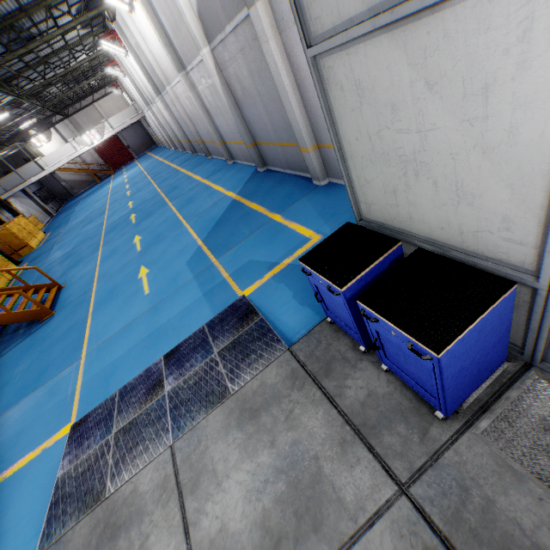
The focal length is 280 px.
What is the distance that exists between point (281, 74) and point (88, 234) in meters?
15.8

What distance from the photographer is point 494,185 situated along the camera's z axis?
1883 mm

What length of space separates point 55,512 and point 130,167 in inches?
1578

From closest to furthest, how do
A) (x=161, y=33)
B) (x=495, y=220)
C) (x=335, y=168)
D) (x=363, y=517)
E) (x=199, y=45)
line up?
(x=495, y=220) < (x=363, y=517) < (x=335, y=168) < (x=199, y=45) < (x=161, y=33)

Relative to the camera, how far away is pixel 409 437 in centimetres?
260

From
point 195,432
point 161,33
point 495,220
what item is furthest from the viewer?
point 161,33

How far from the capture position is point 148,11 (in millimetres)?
10367

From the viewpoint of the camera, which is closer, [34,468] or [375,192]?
[375,192]

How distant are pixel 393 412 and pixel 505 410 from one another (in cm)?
94

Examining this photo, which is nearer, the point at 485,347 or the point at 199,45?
the point at 485,347

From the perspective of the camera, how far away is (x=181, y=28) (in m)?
9.30

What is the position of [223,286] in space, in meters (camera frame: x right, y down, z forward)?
(-1.15, 0.26, 6.20)

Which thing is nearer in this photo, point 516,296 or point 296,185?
point 516,296

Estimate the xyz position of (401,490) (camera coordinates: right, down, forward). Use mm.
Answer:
(1090, 1852, 2365)

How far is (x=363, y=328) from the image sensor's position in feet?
10.0

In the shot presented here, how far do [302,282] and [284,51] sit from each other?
4959mm

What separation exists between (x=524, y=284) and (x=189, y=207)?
451 inches

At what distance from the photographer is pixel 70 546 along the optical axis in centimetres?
325

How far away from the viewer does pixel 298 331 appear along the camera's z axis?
4.36 meters

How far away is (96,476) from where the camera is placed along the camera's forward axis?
12.7ft

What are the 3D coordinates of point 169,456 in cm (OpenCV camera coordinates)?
(-135, 234, 353)

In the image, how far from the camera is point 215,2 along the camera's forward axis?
268 inches

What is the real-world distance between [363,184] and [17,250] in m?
27.6
